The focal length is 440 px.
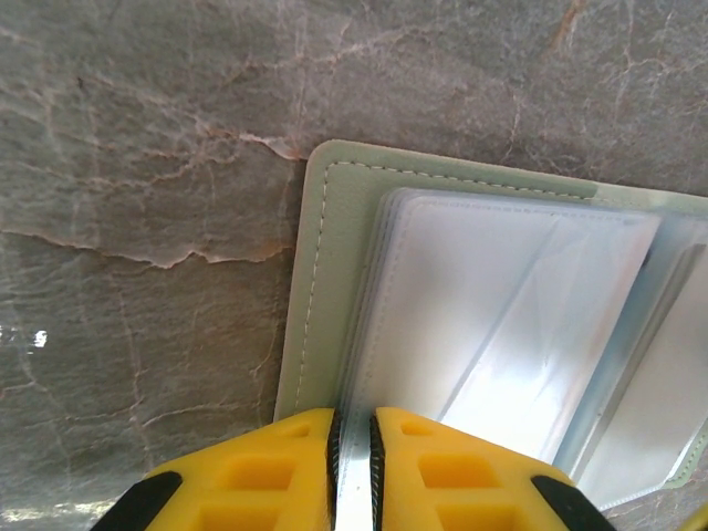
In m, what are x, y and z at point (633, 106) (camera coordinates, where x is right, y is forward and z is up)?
(0.063, 0.095, 0.035)

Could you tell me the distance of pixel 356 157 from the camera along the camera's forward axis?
0.255ft

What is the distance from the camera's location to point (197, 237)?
0.074m

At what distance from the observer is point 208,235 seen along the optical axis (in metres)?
0.075

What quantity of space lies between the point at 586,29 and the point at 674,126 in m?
0.037

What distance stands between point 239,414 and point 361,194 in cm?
5.2

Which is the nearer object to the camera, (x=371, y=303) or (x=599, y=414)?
(x=371, y=303)

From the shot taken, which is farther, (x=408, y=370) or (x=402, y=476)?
(x=408, y=370)

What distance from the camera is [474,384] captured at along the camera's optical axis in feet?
0.318

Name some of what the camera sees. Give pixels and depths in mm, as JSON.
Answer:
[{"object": "table", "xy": [133, 166], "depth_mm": 67}]

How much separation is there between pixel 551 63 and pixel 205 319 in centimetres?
8.3

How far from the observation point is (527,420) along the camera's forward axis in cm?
10.8

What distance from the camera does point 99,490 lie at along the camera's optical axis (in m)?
0.086

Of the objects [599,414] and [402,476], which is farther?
[599,414]

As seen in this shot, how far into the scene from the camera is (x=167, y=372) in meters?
0.081

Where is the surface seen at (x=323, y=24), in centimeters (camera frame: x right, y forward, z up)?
(-0.4, 6.9, 3.8)

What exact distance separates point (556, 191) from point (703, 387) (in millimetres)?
88

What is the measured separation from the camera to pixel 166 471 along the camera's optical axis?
6.4 centimetres
